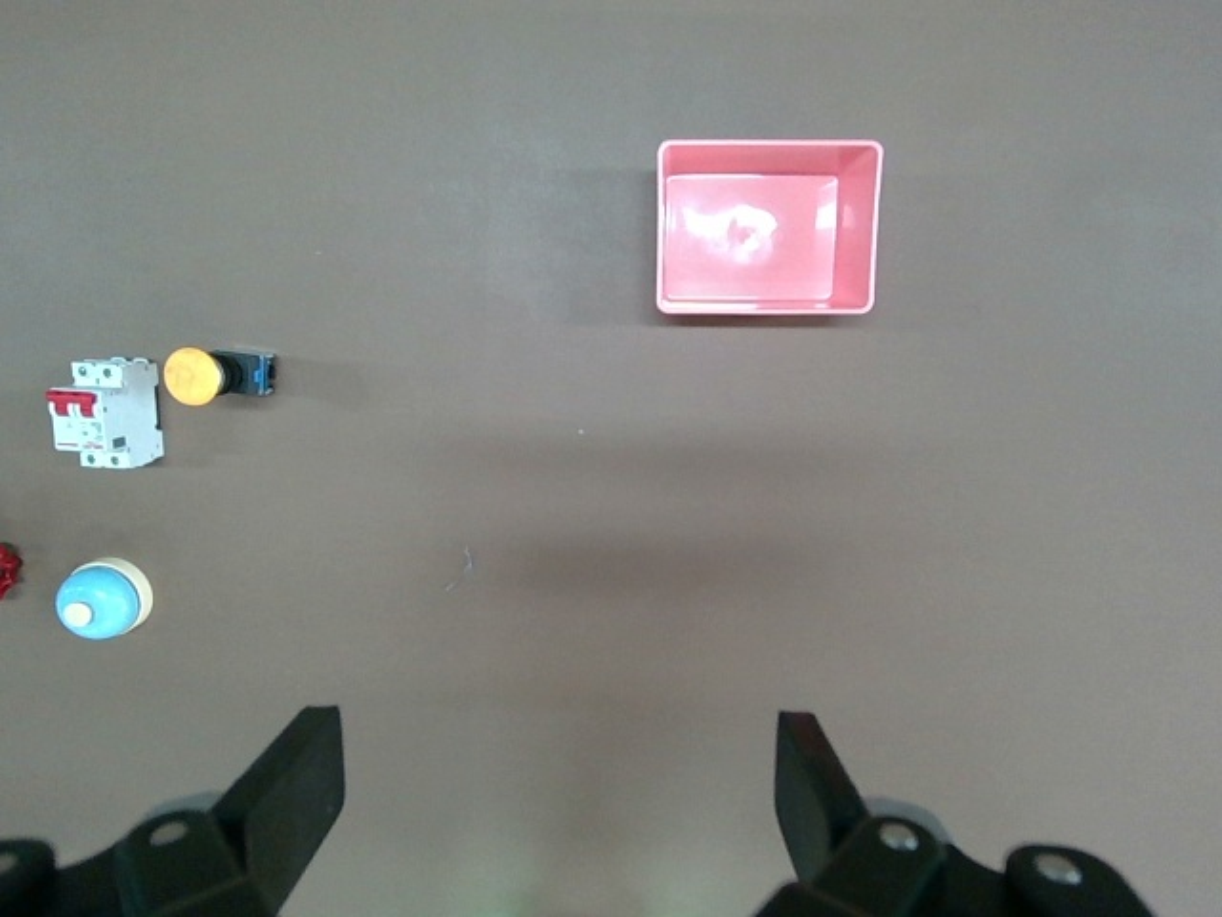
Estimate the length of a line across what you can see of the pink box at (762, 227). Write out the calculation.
Actual size ≈ 15.3 cm
Edges: (659, 227), (877, 227)
Size in pixels = 877 − 659 = 218 px
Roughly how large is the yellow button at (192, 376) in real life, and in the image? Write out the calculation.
Actual size ≈ 4.0 cm
Edges: (171, 355), (213, 397)
Size in pixels = √((213 − 171)² + (397 − 355)²) = 59 px
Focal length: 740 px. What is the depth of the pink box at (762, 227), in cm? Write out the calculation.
Distance = focal length × actual size ÷ size in pixels = 740 × 15.3 ÷ 218 = 51.9 cm
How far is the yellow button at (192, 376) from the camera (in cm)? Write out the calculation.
Distance = focal length × actual size ÷ size in pixels = 740 × 4.0 ÷ 59 = 50.2 cm
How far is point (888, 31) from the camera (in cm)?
52.2
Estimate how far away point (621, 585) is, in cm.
60.3
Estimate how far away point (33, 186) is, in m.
0.55
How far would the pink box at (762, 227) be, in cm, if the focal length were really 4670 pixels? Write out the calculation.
Distance = focal length × actual size ÷ size in pixels = 4670 × 15.3 ÷ 218 = 327.8 cm
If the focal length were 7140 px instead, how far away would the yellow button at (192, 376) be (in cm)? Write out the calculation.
Distance = focal length × actual size ÷ size in pixels = 7140 × 4.0 ÷ 59 = 484.1 cm
